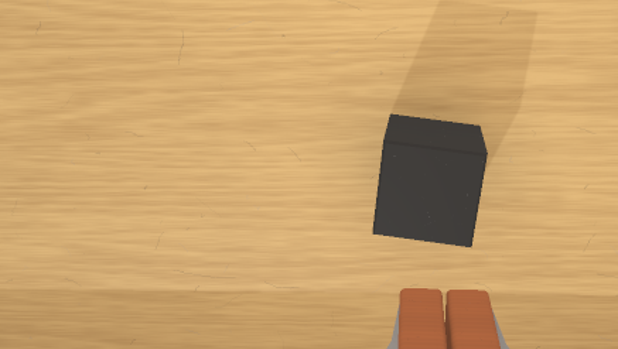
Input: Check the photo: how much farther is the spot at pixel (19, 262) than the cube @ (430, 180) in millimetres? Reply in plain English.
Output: 99 mm, approximately.
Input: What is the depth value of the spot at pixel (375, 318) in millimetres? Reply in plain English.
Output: Around 297 mm.
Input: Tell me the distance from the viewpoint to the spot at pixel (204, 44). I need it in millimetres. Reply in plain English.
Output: That's 264 mm.
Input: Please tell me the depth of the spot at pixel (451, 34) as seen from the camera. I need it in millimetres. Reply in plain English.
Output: Roughly 241 mm from the viewpoint.
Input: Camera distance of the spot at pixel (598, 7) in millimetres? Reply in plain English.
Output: Depth: 225 mm.
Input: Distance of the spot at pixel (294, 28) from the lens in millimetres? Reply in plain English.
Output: Estimated at 253 mm.
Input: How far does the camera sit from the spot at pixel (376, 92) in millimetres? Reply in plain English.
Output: It's roughly 256 mm from the lens.
